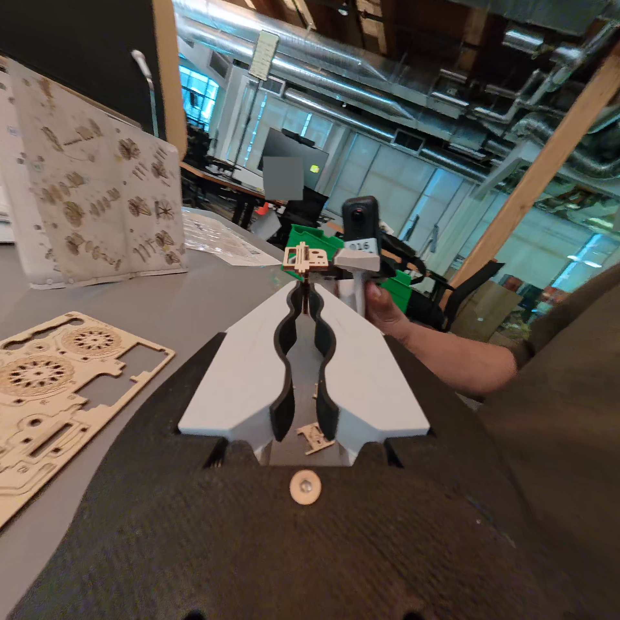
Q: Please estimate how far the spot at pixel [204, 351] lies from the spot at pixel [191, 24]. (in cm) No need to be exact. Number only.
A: 757
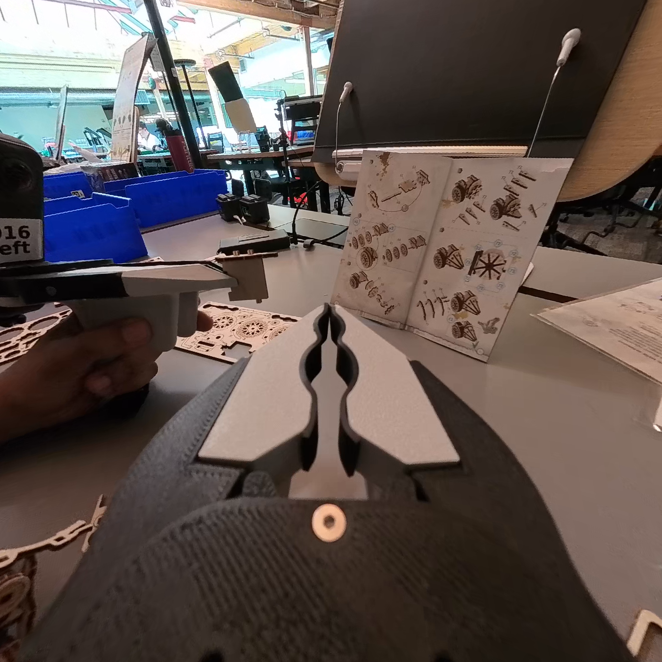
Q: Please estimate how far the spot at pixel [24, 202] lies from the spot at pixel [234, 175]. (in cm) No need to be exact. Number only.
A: 513
